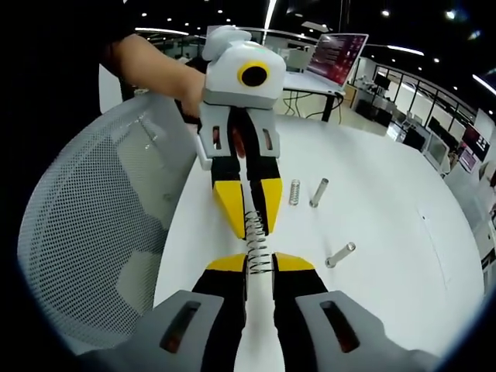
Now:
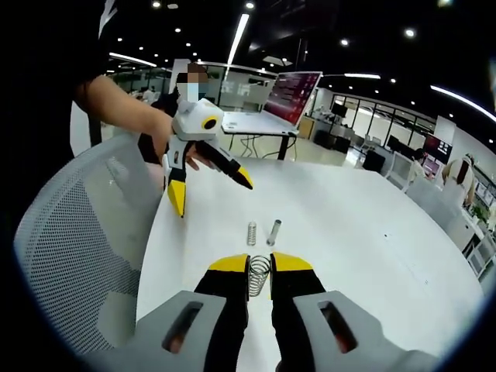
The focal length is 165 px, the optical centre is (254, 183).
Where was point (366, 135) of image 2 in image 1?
[408, 112]
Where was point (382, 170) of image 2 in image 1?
[421, 149]
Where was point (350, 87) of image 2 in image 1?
[393, 60]
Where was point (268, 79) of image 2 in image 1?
[308, 44]
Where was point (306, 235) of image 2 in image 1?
[349, 200]
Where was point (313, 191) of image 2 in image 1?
[358, 157]
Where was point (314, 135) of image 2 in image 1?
[356, 104]
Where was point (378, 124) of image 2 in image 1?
[420, 103]
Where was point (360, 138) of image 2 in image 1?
[402, 114]
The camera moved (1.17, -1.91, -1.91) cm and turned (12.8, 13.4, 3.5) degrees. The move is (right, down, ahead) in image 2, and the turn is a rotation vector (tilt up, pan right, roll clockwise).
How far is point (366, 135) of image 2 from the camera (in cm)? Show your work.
Same point in image 1: (408, 112)
Lens distortion: too large to triangulate
Depth by eye ≈ 460.3 cm
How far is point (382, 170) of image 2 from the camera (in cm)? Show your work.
Same point in image 1: (421, 149)
Lens distortion: too large to triangulate
Depth by eye ≈ 354.0 cm
